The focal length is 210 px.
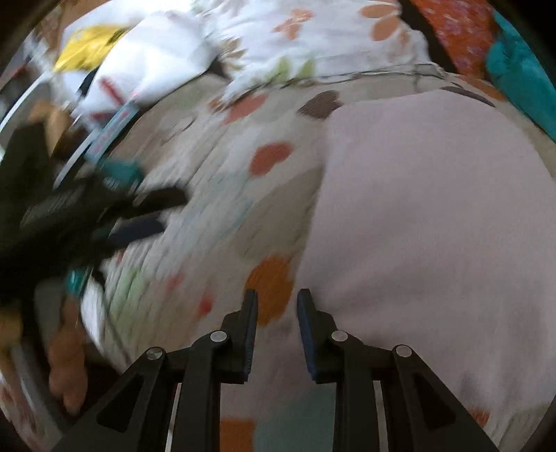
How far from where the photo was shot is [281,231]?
187mm

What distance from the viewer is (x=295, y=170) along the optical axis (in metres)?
0.221

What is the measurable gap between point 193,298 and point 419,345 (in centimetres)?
18.7

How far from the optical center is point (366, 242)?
0.134 m

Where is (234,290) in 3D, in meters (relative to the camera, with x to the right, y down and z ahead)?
(-0.034, 0.044, 0.175)

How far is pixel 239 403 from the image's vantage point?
0.122m

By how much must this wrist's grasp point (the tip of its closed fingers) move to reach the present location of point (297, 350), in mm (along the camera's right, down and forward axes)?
(14, 39, 1)

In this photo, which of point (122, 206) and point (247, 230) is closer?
point (122, 206)

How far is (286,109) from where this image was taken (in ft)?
0.959

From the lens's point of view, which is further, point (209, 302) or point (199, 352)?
point (209, 302)

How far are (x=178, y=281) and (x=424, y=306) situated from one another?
0.217 m

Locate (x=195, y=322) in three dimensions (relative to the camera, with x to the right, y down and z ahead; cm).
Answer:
(-7.1, 7.5, 17.1)

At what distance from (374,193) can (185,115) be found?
537mm

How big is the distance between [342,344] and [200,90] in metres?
0.739

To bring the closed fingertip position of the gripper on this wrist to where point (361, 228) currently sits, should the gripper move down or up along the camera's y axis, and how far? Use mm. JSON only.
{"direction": "up", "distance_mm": 44}

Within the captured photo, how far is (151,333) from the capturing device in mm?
183

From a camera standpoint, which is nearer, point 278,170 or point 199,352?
point 199,352

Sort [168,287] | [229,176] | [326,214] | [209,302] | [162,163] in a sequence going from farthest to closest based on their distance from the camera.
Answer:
[162,163] → [229,176] → [168,287] → [209,302] → [326,214]

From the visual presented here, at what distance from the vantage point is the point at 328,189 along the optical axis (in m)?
0.166

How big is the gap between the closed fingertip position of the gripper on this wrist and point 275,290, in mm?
32

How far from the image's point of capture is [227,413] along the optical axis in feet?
0.396

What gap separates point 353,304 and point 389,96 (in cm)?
27.4

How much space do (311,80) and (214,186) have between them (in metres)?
0.258

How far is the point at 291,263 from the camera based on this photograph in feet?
0.549

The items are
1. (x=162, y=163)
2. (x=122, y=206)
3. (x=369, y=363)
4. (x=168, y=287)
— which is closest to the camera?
(x=369, y=363)

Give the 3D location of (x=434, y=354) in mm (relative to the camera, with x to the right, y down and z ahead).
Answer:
(93, 67, 84)

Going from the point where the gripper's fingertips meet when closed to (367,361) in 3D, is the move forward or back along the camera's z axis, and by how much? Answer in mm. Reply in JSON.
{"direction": "back", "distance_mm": 67}
